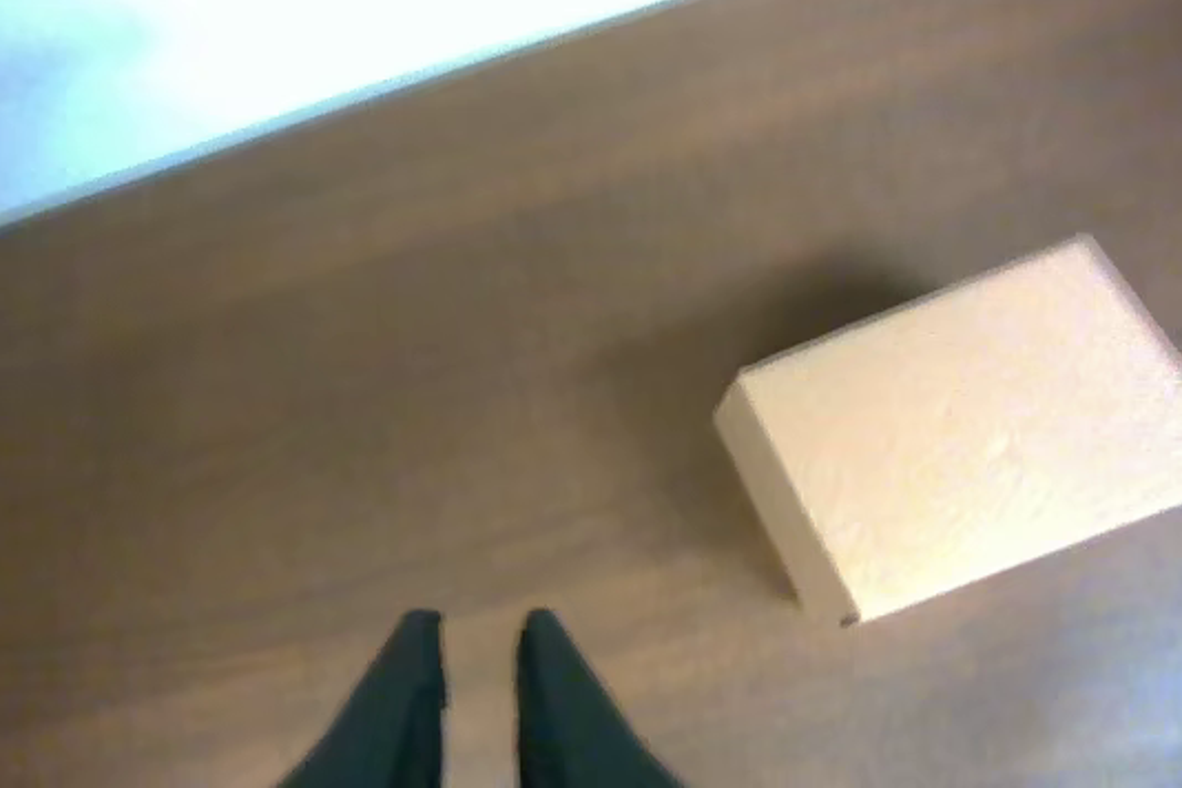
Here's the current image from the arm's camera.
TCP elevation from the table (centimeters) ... 38.6
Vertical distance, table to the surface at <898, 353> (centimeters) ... 10.3
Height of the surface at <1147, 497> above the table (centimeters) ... 10.5
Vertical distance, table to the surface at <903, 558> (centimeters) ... 10.4
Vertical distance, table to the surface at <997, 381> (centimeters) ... 10.4
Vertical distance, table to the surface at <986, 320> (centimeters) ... 10.3
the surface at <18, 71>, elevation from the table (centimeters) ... 12.8
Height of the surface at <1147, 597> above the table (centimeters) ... 0.0
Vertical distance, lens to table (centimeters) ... 48.5
